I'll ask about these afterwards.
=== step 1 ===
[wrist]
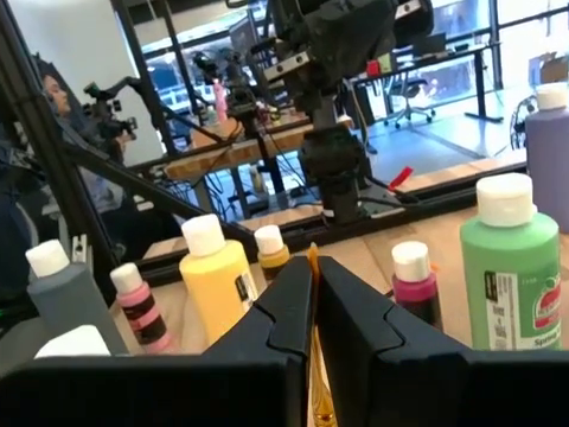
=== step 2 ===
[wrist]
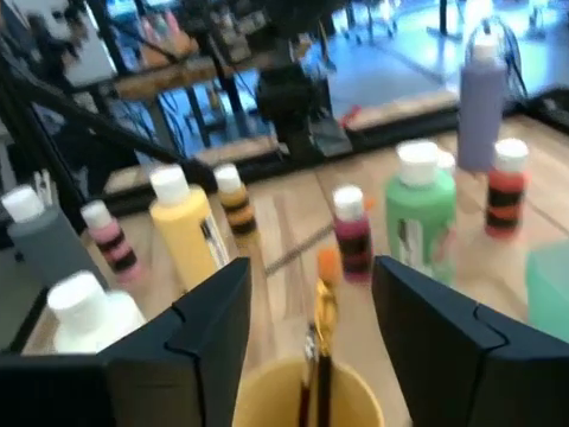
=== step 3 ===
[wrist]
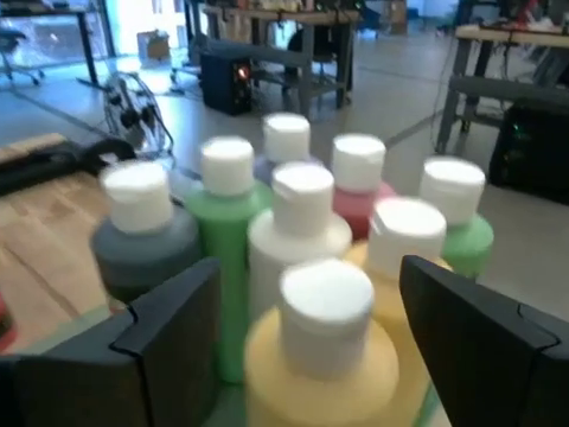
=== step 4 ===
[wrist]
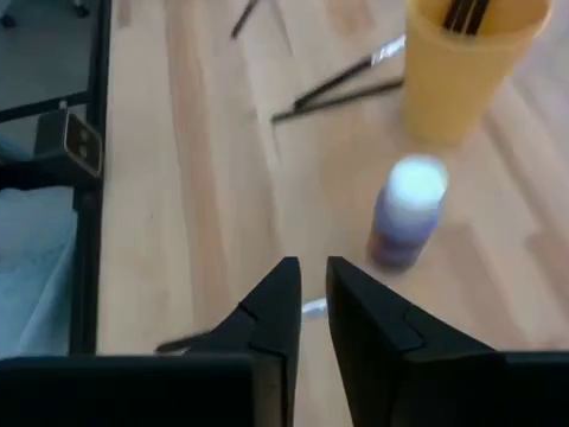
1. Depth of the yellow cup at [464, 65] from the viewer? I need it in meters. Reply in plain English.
Depth: 0.231 m.
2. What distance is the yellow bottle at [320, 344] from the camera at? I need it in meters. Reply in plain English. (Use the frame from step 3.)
The depth is 0.105 m.
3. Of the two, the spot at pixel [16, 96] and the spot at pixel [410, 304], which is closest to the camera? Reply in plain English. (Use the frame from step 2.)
The spot at pixel [410, 304], I think.
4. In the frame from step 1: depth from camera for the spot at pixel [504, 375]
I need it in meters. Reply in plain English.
About 0.034 m.
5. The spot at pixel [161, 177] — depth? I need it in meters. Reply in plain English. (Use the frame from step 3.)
Estimated at 0.167 m.
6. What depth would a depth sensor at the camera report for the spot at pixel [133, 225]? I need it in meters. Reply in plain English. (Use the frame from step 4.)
The camera is 0.312 m from the spot at pixel [133, 225].
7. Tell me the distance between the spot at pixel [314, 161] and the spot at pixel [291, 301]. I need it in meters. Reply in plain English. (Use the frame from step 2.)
approx 0.277 m
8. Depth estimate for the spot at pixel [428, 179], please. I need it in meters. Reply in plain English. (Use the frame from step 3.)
Close to 0.176 m.
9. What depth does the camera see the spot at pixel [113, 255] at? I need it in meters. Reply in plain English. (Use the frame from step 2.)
Somewhere near 0.452 m.
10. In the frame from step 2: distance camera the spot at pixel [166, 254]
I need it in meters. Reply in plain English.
0.503 m, roughly.
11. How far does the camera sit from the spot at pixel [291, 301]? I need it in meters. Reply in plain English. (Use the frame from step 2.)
Estimated at 0.393 m.
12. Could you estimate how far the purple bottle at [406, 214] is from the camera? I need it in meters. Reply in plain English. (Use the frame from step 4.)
Estimated at 0.186 m.
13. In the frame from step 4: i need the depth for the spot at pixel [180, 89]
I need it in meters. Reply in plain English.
0.372 m.
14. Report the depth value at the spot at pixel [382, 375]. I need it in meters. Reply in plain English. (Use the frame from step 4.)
That's 0.067 m.
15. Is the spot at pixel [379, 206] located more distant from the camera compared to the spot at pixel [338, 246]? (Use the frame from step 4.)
No
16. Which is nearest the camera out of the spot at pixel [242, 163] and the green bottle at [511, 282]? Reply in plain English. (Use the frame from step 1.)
That would be the green bottle at [511, 282].
